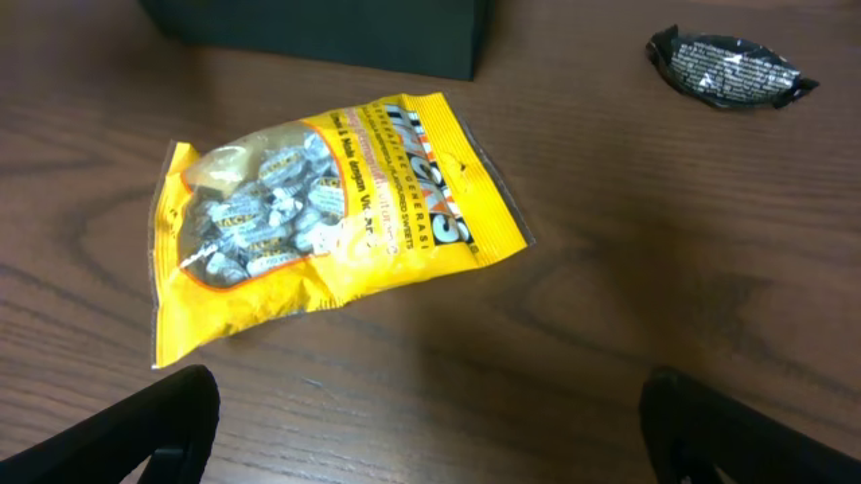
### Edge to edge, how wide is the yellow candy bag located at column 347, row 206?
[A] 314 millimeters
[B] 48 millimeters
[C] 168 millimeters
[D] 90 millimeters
[D] 90 millimeters

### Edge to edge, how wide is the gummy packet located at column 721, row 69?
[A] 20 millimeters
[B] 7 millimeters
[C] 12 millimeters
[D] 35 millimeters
[D] 35 millimeters

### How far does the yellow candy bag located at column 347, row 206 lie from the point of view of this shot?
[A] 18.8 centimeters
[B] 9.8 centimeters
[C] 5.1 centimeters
[A] 18.8 centimeters

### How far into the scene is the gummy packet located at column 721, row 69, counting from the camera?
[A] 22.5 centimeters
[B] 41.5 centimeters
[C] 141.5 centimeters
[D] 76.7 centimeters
[A] 22.5 centimeters

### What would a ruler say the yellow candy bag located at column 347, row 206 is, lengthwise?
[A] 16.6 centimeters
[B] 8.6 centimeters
[A] 16.6 centimeters

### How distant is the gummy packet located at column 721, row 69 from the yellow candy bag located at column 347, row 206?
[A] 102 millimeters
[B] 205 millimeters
[B] 205 millimeters

